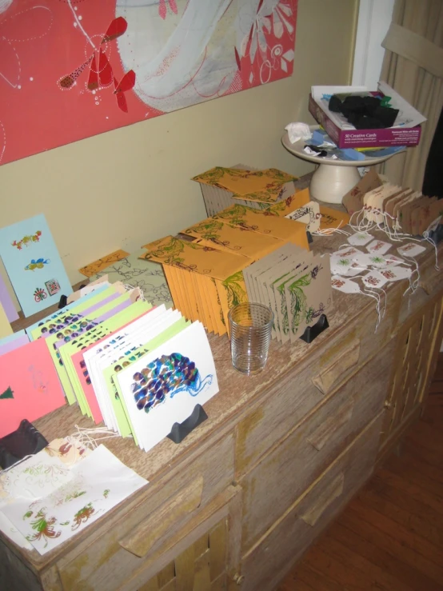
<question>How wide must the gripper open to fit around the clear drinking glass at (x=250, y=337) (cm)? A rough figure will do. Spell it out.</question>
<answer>six centimetres</answer>
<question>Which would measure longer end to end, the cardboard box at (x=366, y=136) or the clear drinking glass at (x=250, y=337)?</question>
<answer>the cardboard box</answer>
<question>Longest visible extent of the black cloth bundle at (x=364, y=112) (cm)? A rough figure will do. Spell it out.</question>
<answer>thirteen centimetres</answer>
